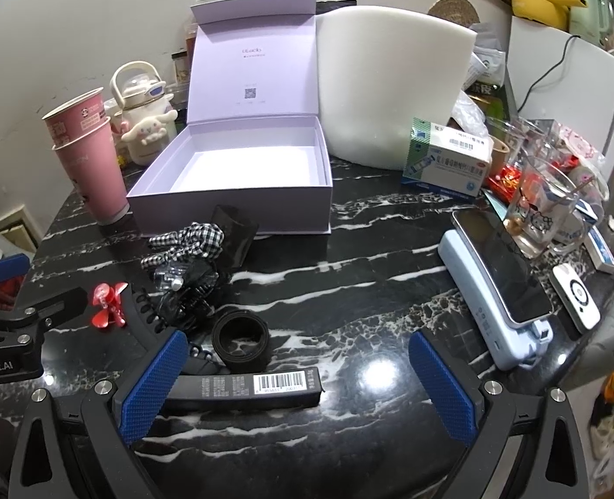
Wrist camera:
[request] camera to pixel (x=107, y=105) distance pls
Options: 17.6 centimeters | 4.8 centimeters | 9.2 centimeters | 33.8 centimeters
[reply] 33.8 centimeters
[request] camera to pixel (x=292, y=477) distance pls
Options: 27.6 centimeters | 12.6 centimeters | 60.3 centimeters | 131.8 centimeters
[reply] 12.6 centimeters
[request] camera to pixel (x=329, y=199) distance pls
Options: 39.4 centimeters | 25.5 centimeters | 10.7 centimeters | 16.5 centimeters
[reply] 25.5 centimeters
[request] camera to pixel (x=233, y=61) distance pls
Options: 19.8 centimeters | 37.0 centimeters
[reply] 37.0 centimeters
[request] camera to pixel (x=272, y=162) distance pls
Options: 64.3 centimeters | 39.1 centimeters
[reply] 39.1 centimeters
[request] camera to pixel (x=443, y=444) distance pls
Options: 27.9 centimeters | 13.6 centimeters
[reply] 13.6 centimeters
